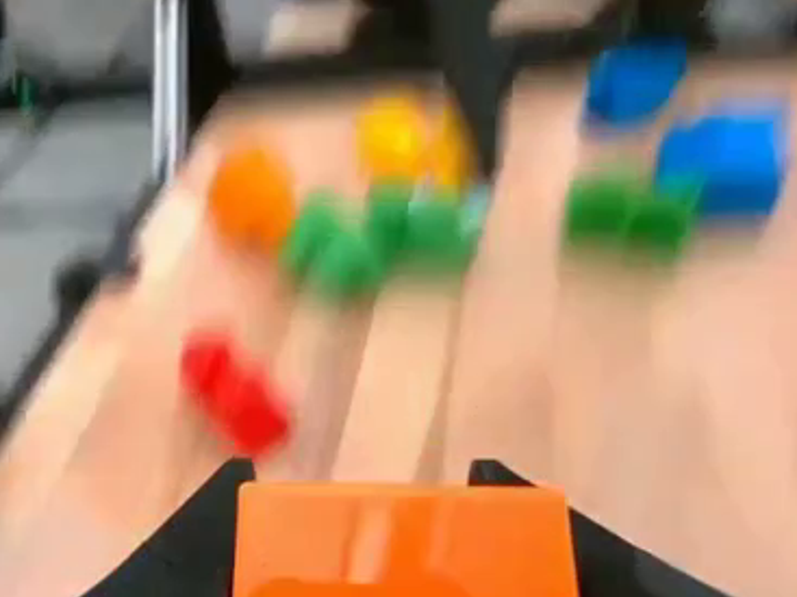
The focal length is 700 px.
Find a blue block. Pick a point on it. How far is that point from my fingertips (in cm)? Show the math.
Where the fingertips would meet: at (374, 490), depth ≈ 10.9 cm
Blue block: at (639, 70), depth ≈ 45.0 cm
Forward = object depth − fingertip depth = 45.0 − 10.9 = 34.1 cm
Right of the fingertips ≈ 20.5 cm
Down from the fingertips ≈ -21.3 cm
Total distance = √(forward² + right² + down²) = √(34.1² + 20.5² + (-21.3)²) = 45.1 cm
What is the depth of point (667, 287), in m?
0.35
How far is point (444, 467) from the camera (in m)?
0.31
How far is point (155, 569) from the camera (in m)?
0.07
